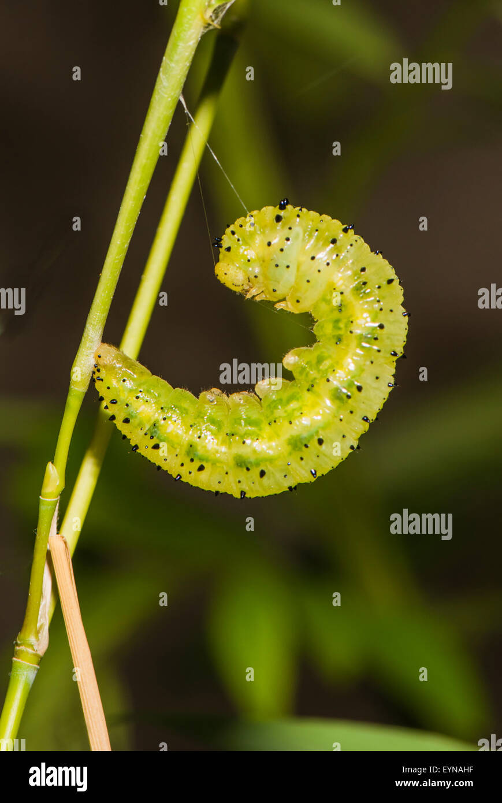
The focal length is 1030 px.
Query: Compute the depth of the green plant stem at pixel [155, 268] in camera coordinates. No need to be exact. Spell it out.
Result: forty-one millimetres
